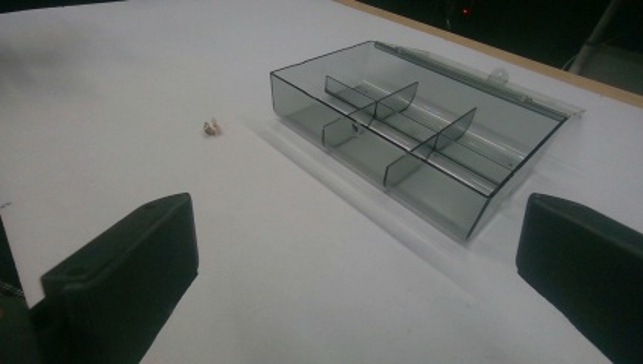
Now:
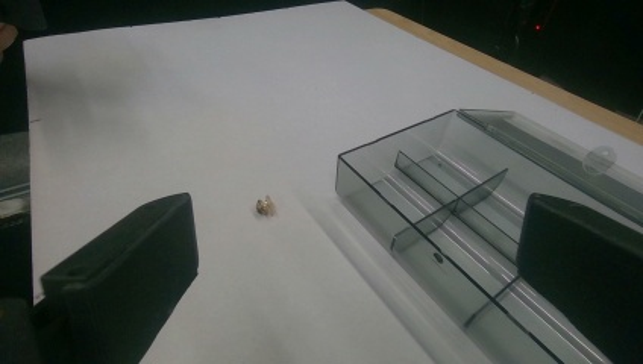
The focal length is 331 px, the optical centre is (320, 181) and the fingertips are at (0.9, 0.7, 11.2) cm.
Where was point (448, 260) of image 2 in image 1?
[367, 129]
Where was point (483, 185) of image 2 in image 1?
[398, 93]
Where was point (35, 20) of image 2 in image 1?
out of view
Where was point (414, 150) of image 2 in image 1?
[342, 78]
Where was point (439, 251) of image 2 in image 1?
[356, 122]
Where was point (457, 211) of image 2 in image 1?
[379, 116]
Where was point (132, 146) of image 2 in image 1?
[81, 98]
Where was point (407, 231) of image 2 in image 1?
[336, 123]
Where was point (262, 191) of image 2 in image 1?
[208, 117]
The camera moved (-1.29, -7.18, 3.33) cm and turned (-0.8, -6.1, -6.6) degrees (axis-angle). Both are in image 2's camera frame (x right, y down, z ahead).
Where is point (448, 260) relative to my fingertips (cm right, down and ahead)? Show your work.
Same point in image 1: (367, 129)
Lens distortion: small
With the camera's turn undone = (367, 129) rotated by (0.8, 6.1, 6.6) degrees = (410, 131)
Shift in y = 131 - 260 = -129 px
Pixels from centre = 131 - 181 = -50 px
Depth = (focal length * move down - pixels from centre * move ahead) / shift = (331 * (-7.18) - (-50) * 3.33) / (-129) = (-2376.58 - (-166.5)) / (-129) = -2210.08 / (-129) = 17.1 cm
Right of the camera = (x - centre x) * depth / focal length = (448 - 320) * 17.1 / 331 = 6.6 cm
Down from the camera = (y - centre y) * depth / focal length = (260 - 181) * 17.1 / 331 = 4.1 cm
From the fingertips = (right, down, depth) - fingertips = (6.6, 4.1, 17.1) - (0.9, 0.7, 11.2) = (5.7, 3.4, 5.9) cm
Between the fingers? no
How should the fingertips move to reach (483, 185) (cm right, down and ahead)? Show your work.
Same point in image 1: (398, 93)
Lens distortion: small
With the camera's turn undone = (398, 93) rotated by (0.8, 6.1, 6.6) degrees = (447, 97)
Shift in y = 97 - 185 = -88 px
Pixels from centre = 97 - 181 = -84 px
Depth = (focal length * move down - pixels from centre * move ahead) / shift = (331 * (-7.18) - (-84) * 3.33) / (-88) = (-2376.58 - (-279.72)) / (-88) = -2096.86 / (-88) = 23.8 cm
Right of the camera = (x - centre x) * depth / focal length = (483 - 320) * 23.8 / 331 = 11.7 cm
Down from the camera = (y - centre y) * depth / focal length = (185 - 181) * 23.8 / 331 = 0.3 cm
From the fingertips = (right, down, depth) - fingertips = (11.7, 0.3, 23.8) - (0.9, 0.7, 11.2) = (10.8, -0.4, 12.6) cm
Between the fingers? no
